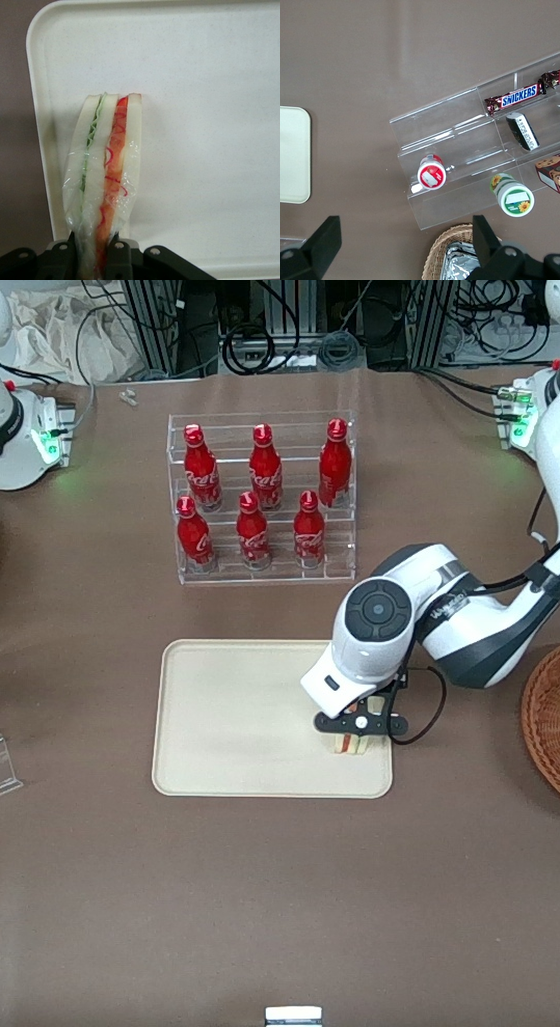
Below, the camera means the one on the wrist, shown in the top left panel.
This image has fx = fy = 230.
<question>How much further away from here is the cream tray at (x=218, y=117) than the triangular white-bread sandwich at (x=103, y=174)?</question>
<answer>Roughly 7.5 cm.</answer>
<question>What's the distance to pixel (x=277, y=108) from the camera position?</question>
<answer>The camera is 21.2 cm from pixel (x=277, y=108).</answer>
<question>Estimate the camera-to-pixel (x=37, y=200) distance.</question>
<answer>21.9 cm from the camera.</answer>
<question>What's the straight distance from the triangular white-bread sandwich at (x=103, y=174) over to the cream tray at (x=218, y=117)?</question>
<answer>Around 12.7 cm.</answer>
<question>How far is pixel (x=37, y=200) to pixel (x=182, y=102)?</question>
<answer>Around 16.9 cm.</answer>
